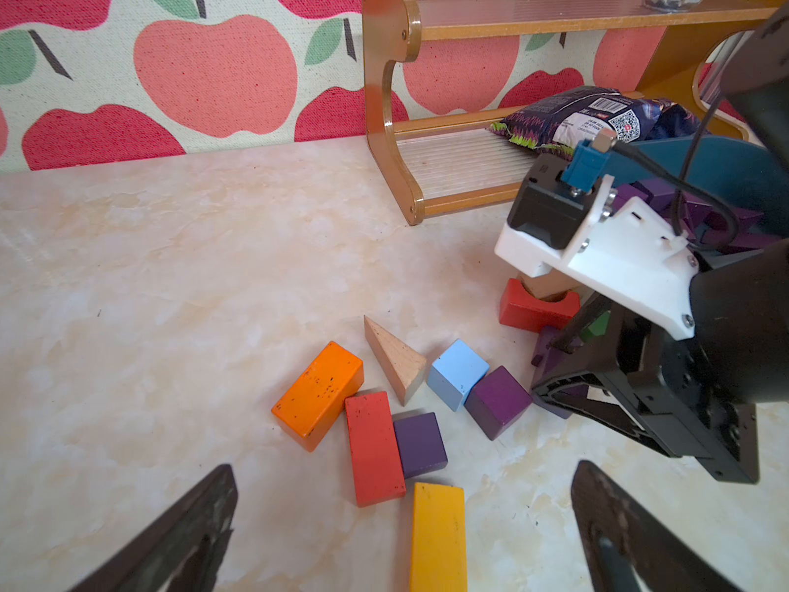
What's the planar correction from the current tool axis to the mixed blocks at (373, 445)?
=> left by 0.6 inches, down by 3.5 inches
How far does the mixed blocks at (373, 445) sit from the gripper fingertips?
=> approx. 4.8 inches
